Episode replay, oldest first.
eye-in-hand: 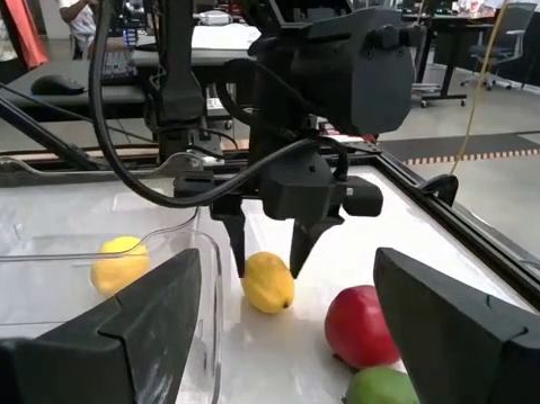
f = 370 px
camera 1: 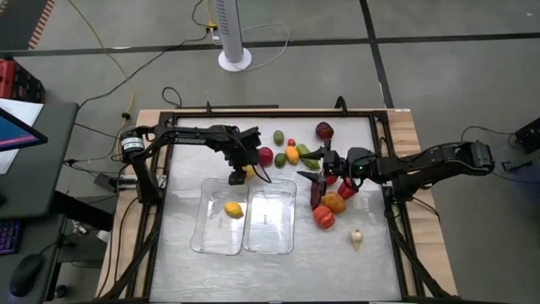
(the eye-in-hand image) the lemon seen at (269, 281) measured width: 5.1 cm
